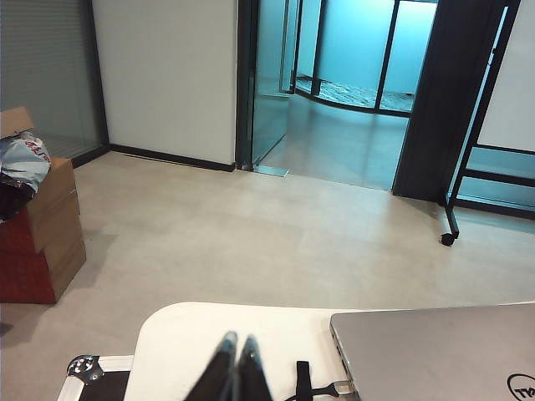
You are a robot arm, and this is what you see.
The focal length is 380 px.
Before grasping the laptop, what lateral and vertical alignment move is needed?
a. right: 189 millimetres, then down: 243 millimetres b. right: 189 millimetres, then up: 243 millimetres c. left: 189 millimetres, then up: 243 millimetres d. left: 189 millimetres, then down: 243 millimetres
a. right: 189 millimetres, then down: 243 millimetres
